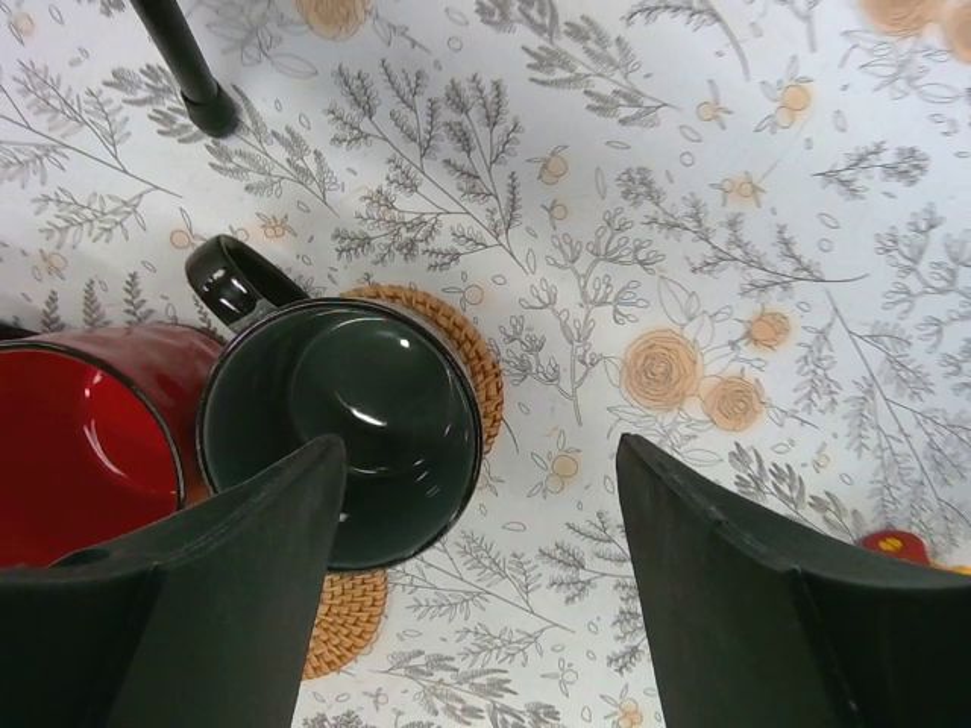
Operator: Horizontally in the camera view, the space between the red cup at [99, 402] and the dark green cup at [358, 370] lies on which side of the dark green cup at [358, 370], right or left?
Robot: left
Operator: To wedge a folded napkin into the gap between the dark green cup at [358, 370] and the red cup at [99, 402], which side of the red cup at [99, 402] should it go against, from the camera's view: left or right?
Robot: right
